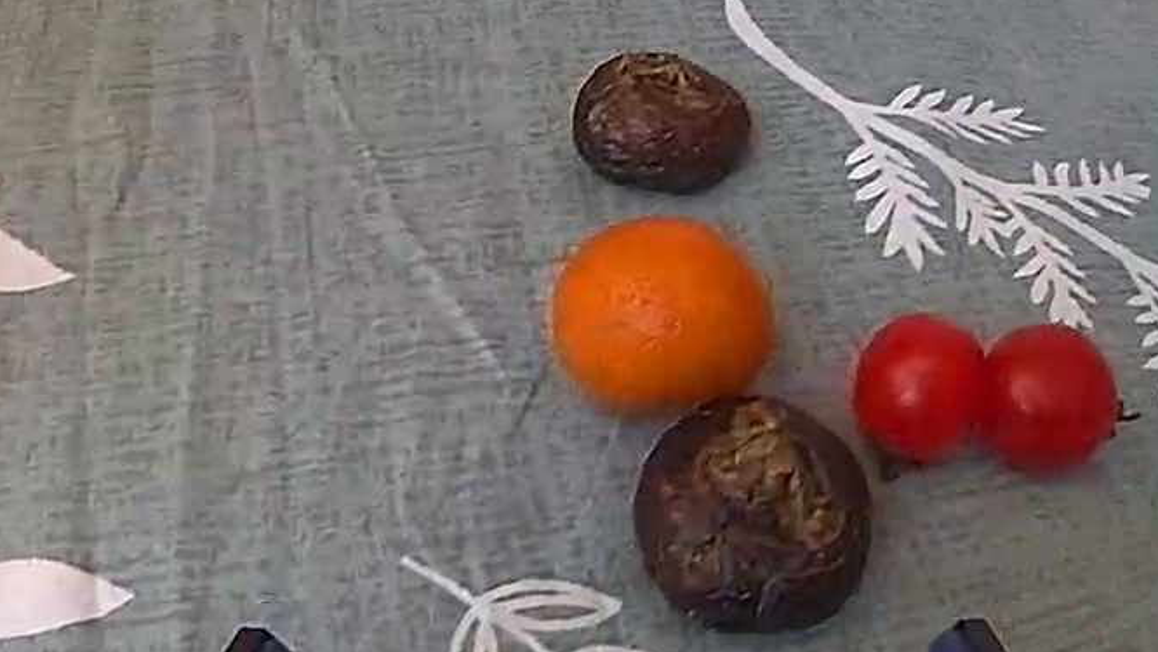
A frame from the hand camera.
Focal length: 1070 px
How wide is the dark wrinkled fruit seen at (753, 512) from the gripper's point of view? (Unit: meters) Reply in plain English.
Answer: The dark wrinkled fruit seen at (753, 512) is roughly 0.039 meters across.
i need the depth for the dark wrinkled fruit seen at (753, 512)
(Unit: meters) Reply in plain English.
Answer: In this image, the depth of the dark wrinkled fruit seen at (753, 512) is roughly 0.167 meters.
